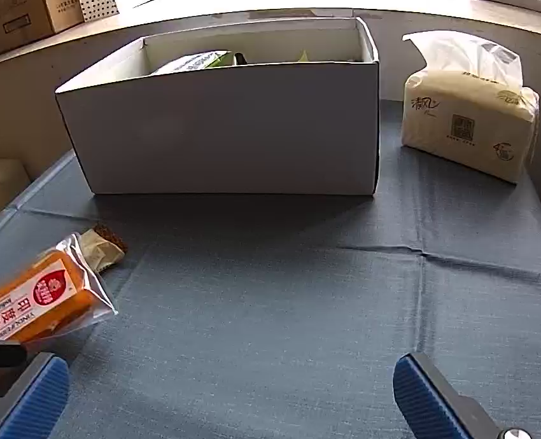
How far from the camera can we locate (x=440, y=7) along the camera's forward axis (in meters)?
0.46

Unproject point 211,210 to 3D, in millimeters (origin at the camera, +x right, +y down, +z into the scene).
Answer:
(-52, -8, 344)

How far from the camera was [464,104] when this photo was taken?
0.33 meters

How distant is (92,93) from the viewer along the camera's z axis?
1.022 ft

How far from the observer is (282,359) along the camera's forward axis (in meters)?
0.22

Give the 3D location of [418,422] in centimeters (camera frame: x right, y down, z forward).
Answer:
(4.1, 5.3, 9.0)

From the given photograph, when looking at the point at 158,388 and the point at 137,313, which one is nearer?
the point at 158,388

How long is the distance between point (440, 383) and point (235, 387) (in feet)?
0.49

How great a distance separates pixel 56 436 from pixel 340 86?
309 millimetres

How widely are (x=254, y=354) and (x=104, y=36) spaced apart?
1.878 ft

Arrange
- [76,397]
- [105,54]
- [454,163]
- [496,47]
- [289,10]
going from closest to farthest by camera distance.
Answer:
1. [76,397]
2. [496,47]
3. [454,163]
4. [289,10]
5. [105,54]

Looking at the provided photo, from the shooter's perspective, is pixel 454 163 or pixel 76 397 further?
pixel 454 163

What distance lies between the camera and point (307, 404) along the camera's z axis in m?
0.20

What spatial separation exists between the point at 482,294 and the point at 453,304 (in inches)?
1.01

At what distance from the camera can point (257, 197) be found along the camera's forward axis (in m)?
0.35

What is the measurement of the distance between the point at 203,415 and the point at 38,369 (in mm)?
133

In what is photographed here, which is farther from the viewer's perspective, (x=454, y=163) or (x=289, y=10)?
(x=289, y=10)

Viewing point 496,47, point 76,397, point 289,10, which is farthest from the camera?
point 289,10

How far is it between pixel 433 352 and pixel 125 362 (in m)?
0.19

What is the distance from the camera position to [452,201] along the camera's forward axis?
32.3 centimetres

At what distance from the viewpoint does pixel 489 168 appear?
345mm

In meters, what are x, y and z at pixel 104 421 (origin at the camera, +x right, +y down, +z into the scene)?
(-0.096, 0.119, 0.193)

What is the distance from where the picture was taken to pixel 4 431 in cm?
6.2
